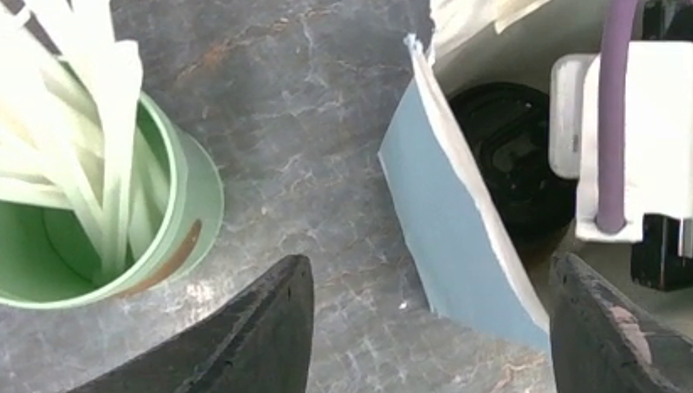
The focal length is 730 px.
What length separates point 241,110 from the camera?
18.70 inches

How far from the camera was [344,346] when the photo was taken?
1.530 feet

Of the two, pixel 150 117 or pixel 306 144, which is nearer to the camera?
pixel 150 117

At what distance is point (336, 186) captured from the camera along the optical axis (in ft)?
1.555

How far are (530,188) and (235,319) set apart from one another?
0.272m

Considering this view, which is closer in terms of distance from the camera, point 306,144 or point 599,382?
point 599,382

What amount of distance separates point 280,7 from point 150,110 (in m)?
0.189

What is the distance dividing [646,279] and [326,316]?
0.798ft

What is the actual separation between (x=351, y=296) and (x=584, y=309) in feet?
1.197

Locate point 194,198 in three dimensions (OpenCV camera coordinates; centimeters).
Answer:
(-7.1, 0.1, 35.8)

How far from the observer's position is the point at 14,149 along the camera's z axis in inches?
12.76

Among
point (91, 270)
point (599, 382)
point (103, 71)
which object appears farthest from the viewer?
point (91, 270)

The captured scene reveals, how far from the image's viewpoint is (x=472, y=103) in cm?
36.7

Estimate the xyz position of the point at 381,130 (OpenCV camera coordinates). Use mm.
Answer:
(24, -43, 477)

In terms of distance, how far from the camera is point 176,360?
0.313 feet

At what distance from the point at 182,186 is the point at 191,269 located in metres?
0.145

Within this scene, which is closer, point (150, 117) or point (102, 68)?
point (102, 68)

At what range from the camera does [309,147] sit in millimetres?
475

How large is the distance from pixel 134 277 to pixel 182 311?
0.147 m

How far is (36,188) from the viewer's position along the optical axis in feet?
1.157

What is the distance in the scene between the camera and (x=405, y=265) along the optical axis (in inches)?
18.58

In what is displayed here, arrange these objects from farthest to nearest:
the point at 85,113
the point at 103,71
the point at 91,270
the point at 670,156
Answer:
1. the point at 91,270
2. the point at 85,113
3. the point at 103,71
4. the point at 670,156

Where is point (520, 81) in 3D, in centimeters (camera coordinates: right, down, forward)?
(9.0, -5.9, 36.7)
